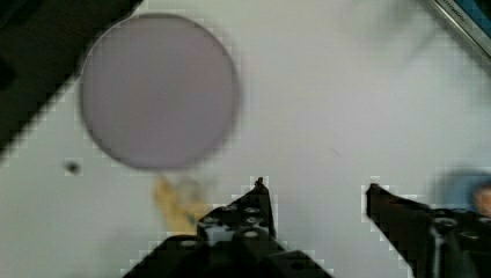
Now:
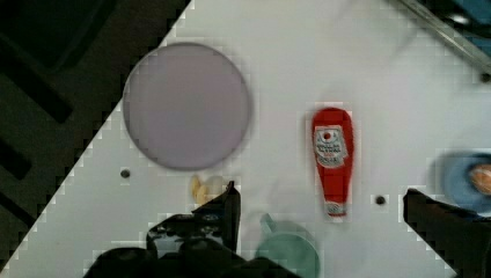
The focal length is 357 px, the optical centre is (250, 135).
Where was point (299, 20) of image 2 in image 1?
out of view
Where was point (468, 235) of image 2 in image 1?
on the gripper
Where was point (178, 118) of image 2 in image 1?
[149, 102]
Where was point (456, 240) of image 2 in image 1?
on the gripper
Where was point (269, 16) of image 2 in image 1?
out of view
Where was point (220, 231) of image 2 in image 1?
on the gripper
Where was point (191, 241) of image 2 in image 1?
on the gripper
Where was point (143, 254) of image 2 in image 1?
on the gripper
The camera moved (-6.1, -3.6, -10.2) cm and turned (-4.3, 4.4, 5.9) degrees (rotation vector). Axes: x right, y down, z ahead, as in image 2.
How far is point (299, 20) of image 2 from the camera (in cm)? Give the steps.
In image 1: out of view, so can't triangulate
Estimated depth ≈ 55.6 cm
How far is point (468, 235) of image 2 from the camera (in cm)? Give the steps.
In image 1: it moves with the camera, so can't triangulate
Estimated depth ≈ 12.4 cm
